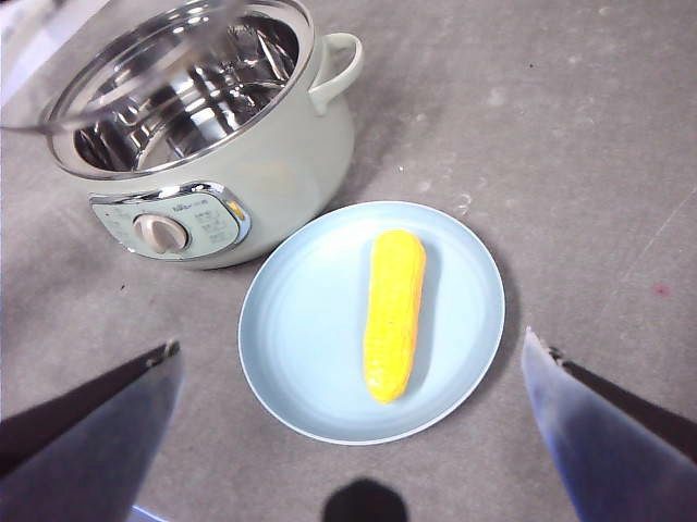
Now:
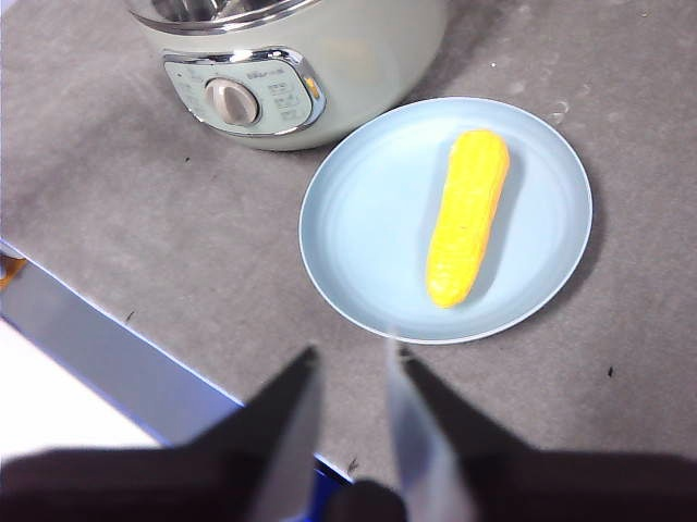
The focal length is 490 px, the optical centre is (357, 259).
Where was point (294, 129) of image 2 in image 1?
[224, 249]
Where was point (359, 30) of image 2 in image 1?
[274, 158]
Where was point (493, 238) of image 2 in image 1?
[423, 327]
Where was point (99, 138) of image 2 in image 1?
[31, 277]
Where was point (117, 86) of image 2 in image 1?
[48, 223]
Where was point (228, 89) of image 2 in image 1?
[155, 223]
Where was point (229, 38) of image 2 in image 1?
[155, 178]
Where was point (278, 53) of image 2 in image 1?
[200, 187]
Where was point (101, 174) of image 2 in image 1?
[35, 313]
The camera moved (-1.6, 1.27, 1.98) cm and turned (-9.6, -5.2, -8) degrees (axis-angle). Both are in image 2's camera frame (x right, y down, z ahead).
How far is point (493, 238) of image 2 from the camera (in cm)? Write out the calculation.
Same point in image 1: (423, 327)
Lens distortion: small
Corrected for the turn = (423, 327) rotated by (9.6, 5.2, 8) degrees = (463, 257)
Parallax in x = 463 - 493 = -30 px
Pixels from centre = 463 - 357 = 106 px
Depth = (focal length × move right - pixels from centre × move ahead) / parallax = (490 × (-1.6) - 106 × 1.98) / (-30) = (-784 - 209.88) / (-30) = -993.88 / (-30) = 33.1 cm
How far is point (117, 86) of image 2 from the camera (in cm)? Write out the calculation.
Same point in image 1: (48, 223)
Lens distortion: small
Corrected for the turn = (48, 223) rotated by (9.6, 5.2, 8) degrees = (111, 103)
Parallax in y = 103 - 86 = 17 px
Pixels from centre = 103 - 259 = -156 px
Depth = (focal length × move down - pixels from centre × move ahead) / parallax = (490 × 1.27 - (-156) × 1.98) / 17 = (622.3 - (-308.88)) / 17 = 931.18 / 17 = 54.8 cm
